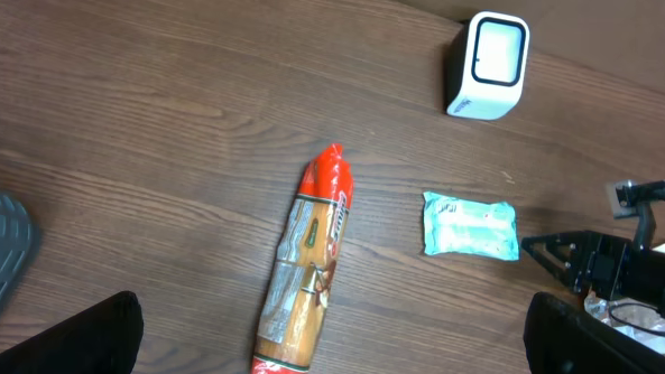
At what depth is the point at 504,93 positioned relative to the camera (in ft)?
1.588

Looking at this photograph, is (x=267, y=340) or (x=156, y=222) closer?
(x=267, y=340)

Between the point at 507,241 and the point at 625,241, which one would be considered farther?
the point at 507,241

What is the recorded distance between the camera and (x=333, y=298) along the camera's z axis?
44.2cm

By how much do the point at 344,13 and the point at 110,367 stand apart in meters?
0.545

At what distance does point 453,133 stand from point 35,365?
529 mm

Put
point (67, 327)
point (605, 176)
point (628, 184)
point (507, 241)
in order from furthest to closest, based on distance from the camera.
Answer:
point (605, 176) > point (507, 241) > point (628, 184) > point (67, 327)

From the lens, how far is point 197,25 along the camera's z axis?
0.483 meters

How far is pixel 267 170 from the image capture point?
46.0 centimetres

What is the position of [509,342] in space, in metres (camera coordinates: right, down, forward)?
(0.231, 0.203, 0.476)

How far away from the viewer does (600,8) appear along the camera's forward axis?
1.650ft

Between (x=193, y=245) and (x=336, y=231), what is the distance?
168mm

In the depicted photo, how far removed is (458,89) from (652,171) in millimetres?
376

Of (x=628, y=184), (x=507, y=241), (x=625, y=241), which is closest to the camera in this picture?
(x=625, y=241)

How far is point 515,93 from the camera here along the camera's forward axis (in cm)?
48.8

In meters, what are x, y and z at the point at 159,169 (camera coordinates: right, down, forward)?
(-0.207, -0.021, 0.433)

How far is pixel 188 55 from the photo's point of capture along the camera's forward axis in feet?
1.548

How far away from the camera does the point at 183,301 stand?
40.8 cm

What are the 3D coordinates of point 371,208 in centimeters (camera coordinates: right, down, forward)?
(5.1, 2.8, 47.7)

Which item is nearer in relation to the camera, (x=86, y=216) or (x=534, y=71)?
(x=86, y=216)

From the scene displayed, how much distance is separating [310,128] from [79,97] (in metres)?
0.283

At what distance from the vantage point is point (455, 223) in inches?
18.90

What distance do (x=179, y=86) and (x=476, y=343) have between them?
501 mm
